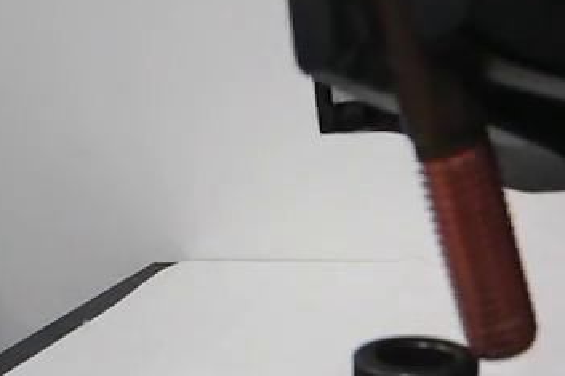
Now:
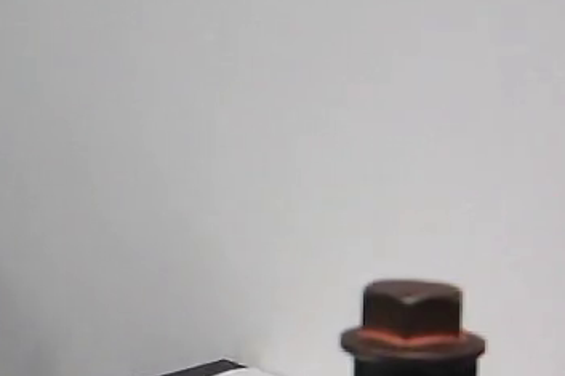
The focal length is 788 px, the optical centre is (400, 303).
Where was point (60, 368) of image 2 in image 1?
[0, 326]
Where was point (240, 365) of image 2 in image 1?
[171, 263]
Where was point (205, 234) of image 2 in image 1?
[81, 141]
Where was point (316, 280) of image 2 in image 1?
[209, 151]
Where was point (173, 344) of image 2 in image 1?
[98, 265]
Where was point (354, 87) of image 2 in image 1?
out of view
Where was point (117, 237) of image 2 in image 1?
out of view
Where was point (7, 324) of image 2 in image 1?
out of view
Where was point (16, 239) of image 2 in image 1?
out of view
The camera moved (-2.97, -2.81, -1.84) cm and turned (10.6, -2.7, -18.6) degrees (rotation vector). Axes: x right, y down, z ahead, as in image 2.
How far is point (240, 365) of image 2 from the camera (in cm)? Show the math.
Match in image 1: (171, 263)
Lens distortion: small
Without the rotation = (171, 263) rotated by (-10.6, 2.7, 18.6) degrees = (211, 342)
Parallax in x = 211 − 240 = -29 px
Pixels from centre = 211 − 400 = -189 px
Depth = (focal length × move right − pixels from centre × move ahead) ÷ parallax = (788 × (-2.97) − (-189) × (-1.84)) ÷ (-29) = (-2340.36 − 347.76) ÷ (-29) = -2688.12 ÷ (-29) = 92.7 cm
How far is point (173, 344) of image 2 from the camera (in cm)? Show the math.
Match in image 1: (98, 265)
Lens distortion: small
Without the rotation = (98, 265) rotated by (-10.6, 2.7, 18.6) degrees = (144, 321)
Parallax in x = 144 − 173 = -29 px
Pixels from centre = 144 − 400 = -256 px
Depth = (focal length × move right − pixels from centre × move ahead) ÷ parallax = (788 × (-2.97) − (-256) × (-1.84)) ÷ (-29) = (-2340.36 − 471.04) ÷ (-29) = -2811.4 ÷ (-29) = 96.9 cm
